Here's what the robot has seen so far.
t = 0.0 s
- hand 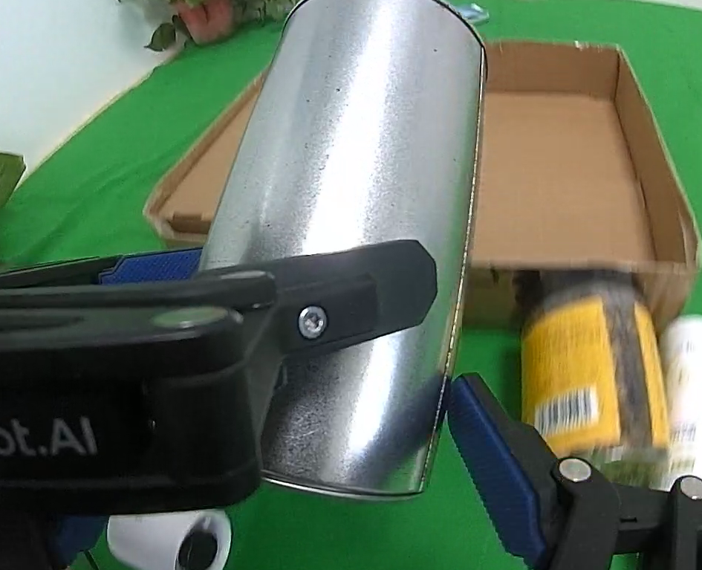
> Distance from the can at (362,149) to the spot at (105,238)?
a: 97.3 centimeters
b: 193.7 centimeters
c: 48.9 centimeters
c: 48.9 centimeters
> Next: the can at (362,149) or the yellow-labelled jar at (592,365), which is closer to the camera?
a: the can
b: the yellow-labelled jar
a: the can
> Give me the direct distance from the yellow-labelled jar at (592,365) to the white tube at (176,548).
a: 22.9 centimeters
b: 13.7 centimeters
a: 22.9 centimeters
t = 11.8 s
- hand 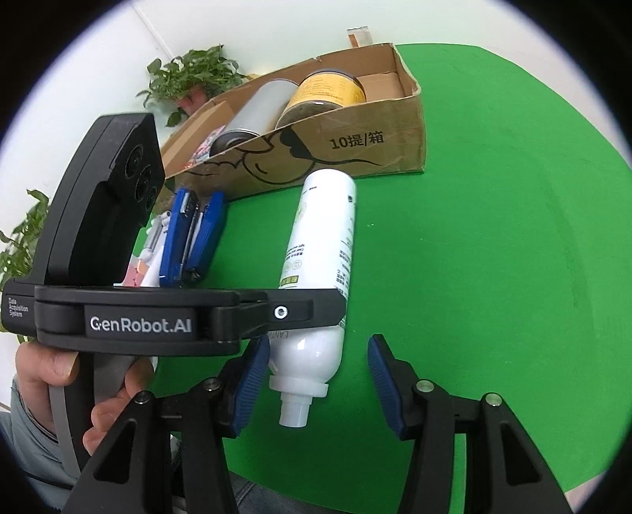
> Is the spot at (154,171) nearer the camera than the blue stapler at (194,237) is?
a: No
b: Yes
b: Yes
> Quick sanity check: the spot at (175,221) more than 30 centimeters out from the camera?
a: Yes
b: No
b: No
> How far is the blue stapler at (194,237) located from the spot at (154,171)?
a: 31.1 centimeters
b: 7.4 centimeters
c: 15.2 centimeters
c: 15.2 centimeters
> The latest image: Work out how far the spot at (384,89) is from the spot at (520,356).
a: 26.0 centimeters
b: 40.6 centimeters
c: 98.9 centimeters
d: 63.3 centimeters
b: 40.6 centimeters
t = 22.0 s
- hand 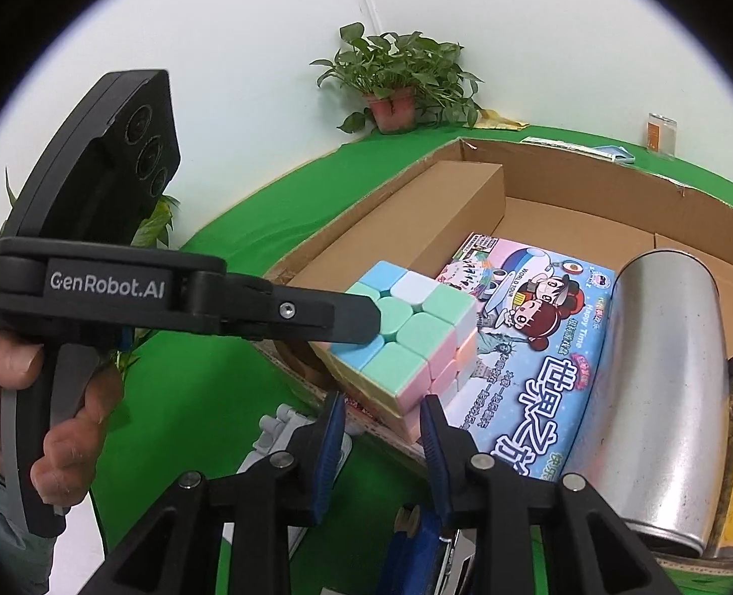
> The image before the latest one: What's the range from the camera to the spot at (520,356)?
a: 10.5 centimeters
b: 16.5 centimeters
a: 10.5 centimeters
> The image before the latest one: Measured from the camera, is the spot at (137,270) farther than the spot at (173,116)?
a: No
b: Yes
a: No
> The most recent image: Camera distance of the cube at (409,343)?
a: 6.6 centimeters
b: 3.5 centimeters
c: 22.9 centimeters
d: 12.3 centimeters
d: 12.3 centimeters
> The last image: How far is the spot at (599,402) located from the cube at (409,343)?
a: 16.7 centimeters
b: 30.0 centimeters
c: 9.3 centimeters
c: 9.3 centimeters
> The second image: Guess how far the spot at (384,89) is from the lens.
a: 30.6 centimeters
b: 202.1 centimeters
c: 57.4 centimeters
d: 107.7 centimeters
a: 30.6 centimeters
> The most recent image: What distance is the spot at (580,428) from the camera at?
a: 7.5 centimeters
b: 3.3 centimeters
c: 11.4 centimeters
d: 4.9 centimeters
c: 11.4 centimeters
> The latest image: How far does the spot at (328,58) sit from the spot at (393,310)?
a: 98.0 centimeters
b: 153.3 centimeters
a: 98.0 centimeters
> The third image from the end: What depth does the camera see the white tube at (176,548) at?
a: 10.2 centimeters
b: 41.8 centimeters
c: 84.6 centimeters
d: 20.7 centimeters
d: 20.7 centimeters
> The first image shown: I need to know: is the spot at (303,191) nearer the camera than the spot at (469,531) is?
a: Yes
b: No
a: Yes
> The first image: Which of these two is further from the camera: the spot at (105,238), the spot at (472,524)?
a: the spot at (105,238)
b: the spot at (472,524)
a: the spot at (105,238)
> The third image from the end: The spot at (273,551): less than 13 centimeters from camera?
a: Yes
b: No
b: No
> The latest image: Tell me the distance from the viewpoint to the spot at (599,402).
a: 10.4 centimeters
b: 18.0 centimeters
a: 10.4 centimeters
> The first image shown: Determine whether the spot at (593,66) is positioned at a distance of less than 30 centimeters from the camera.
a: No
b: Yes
a: No
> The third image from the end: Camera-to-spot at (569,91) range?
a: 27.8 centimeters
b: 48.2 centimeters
b: 48.2 centimeters
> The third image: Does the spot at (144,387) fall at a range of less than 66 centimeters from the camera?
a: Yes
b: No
a: Yes
